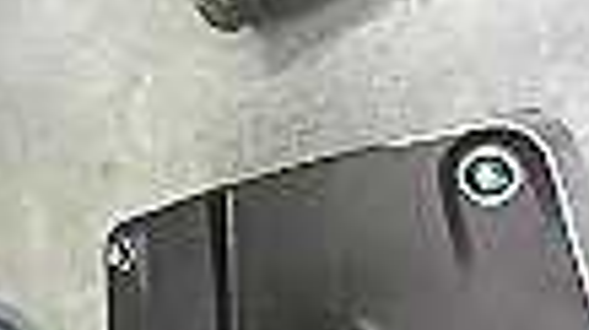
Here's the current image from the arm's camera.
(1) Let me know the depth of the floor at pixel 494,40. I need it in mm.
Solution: 754 mm
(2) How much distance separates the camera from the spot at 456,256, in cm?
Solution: 49.0 cm
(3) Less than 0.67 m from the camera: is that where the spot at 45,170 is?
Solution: no
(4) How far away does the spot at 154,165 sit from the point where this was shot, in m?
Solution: 1.083 m
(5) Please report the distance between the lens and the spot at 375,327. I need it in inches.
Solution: 20.5 in
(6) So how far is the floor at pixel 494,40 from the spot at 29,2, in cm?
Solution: 122.8 cm
